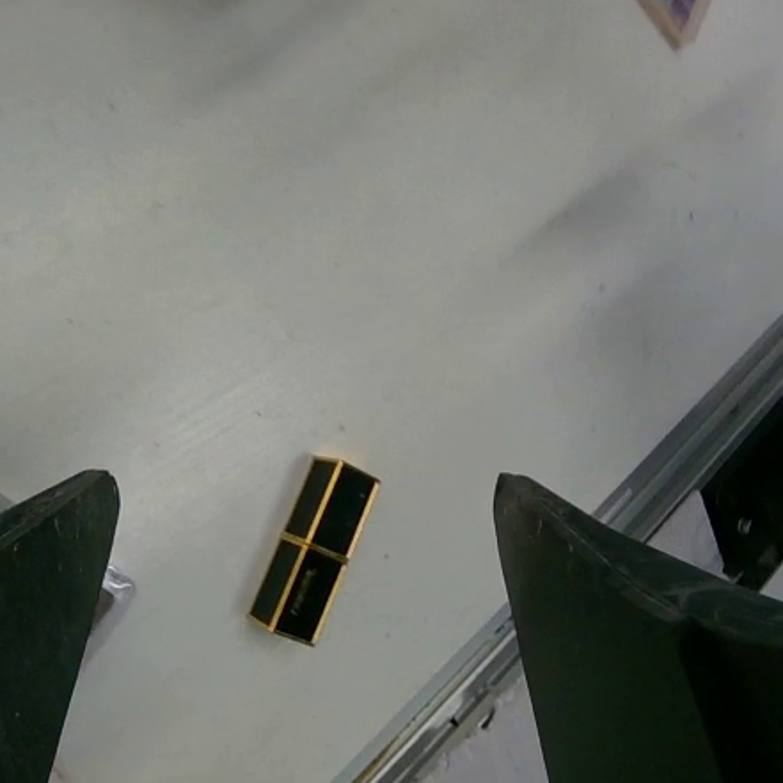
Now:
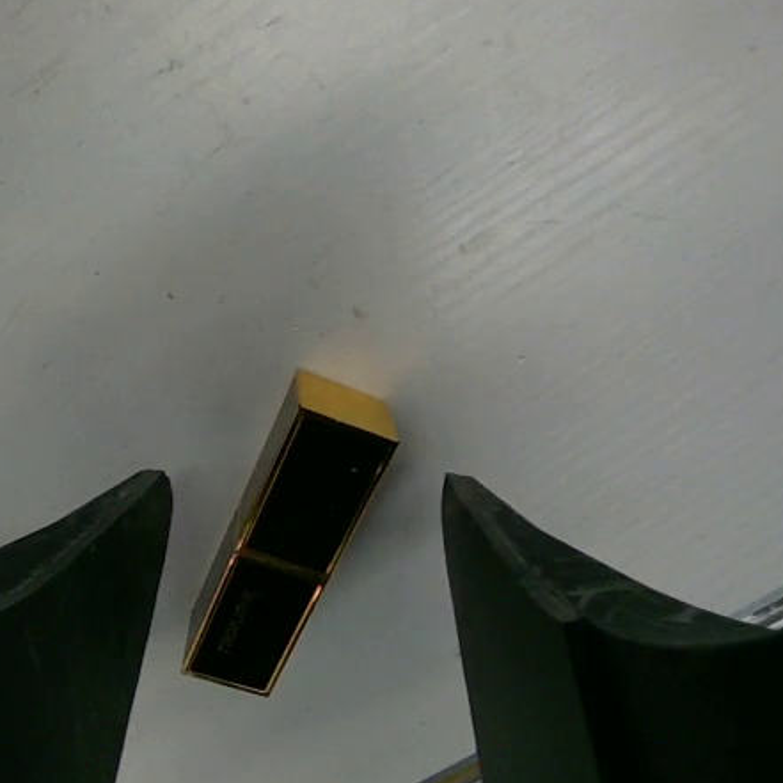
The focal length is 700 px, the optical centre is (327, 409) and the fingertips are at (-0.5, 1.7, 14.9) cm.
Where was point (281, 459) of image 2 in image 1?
[329, 489]
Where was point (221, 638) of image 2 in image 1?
[293, 604]
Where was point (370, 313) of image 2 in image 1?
[347, 427]
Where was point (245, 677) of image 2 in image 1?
[303, 633]
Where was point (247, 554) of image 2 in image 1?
[311, 546]
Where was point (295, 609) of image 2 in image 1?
[330, 583]
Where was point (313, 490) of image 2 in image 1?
[342, 507]
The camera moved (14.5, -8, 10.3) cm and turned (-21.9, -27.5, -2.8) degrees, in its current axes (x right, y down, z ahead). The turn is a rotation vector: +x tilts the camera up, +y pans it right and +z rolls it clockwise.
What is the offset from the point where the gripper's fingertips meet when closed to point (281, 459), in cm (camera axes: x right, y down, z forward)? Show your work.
Same point in image 1: (329, 489)
Lens distortion: small
Without the rotation = (329, 489) rotated by (21.9, 27.5, 2.8) degrees = (707, 213)
Parallax in x = 707 − 281 = 426 px
Pixels from centre = 707 − 327 = 380 px
Depth = (focal length × move right − pixels from centre × move ahead) / parallax = (700 × 14.5 − 380 × 10.3) / 426 = (10150 − 3914) / 426 = 6236 / 426 = 14.6 cm
Right of the camera = (x − centre x) × depth / focal length = (281 − 327) × 14.6 / 700 = -1.0 cm
Down from the camera = (y − centre y) × depth / focal length = (459 − 409) × 14.6 / 700 = 1.0 cm
From the fingertips = (right, down, depth) − fingertips = (-1.0, 1.0, 14.6) − (-0.5, 1.7, 14.9) = (-0.5, -0.7, -0.3) cm
Between the fingers? yes
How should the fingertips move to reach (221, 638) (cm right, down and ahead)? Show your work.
Same point in image 1: (293, 604)
Lens distortion: small
Without the rotation = (293, 604) rotated by (21.9, 27.5, 2.8) degrees = (645, 338)
Parallax in x = 645 − 221 = 424 px
Pixels from centre = 645 − 327 = 318 px
Depth = (focal length × move right − pixels from centre × move ahead) / parallax = (700 × 14.5 − 318 × 10.3) / 424 = (10150 − 3275.4) / 424 = 6874.6 / 424 = 16.2 cm
Right of the camera = (x − centre x) × depth / focal length = (221 − 327) × 16.2 / 700 = -2.5 cm
Down from the camera = (y − centre y) × depth / focal length = (638 − 409) × 16.2 / 700 = 5.3 cm
From the fingertips = (right, down, depth) − fingertips = (-2.5, 5.3, 16.2) − (-0.5, 1.7, 14.9) = (-2.0, 3.6, 1.3) cm
Between the fingers? no
